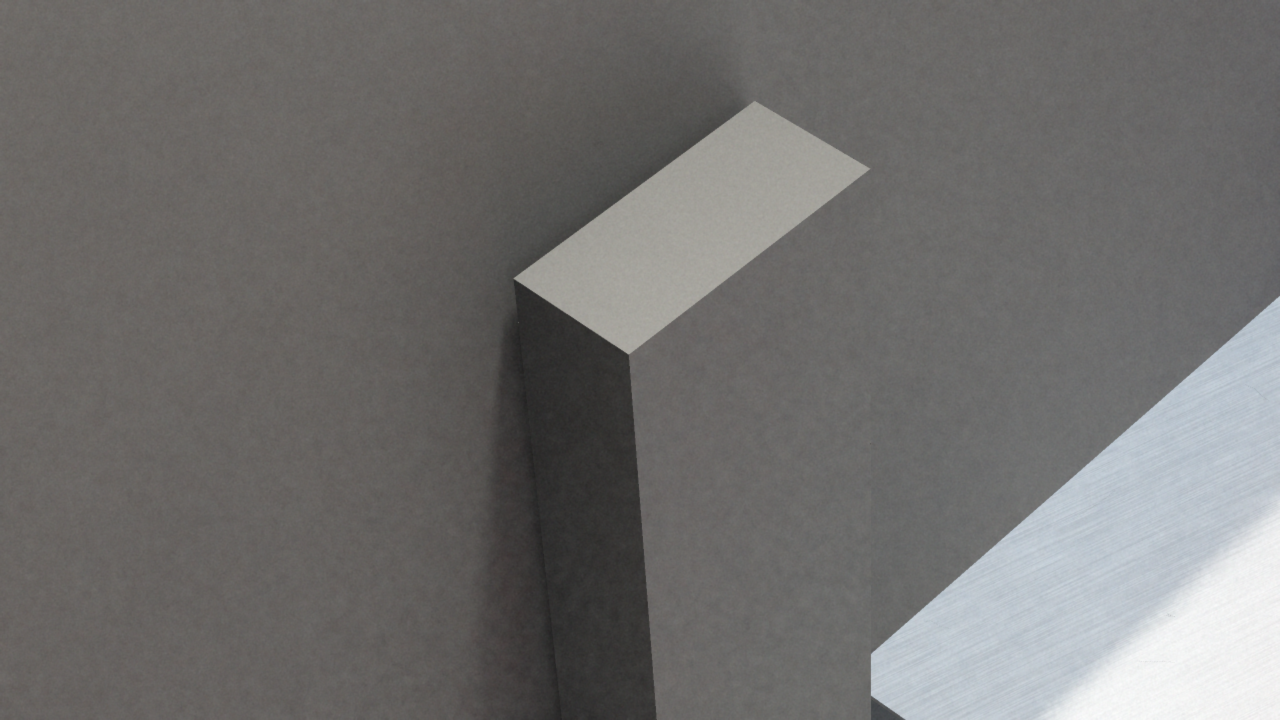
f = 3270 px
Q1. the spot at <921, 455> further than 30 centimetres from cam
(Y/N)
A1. Y

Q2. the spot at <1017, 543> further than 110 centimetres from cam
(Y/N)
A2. N

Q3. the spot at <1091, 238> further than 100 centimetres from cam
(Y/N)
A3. N

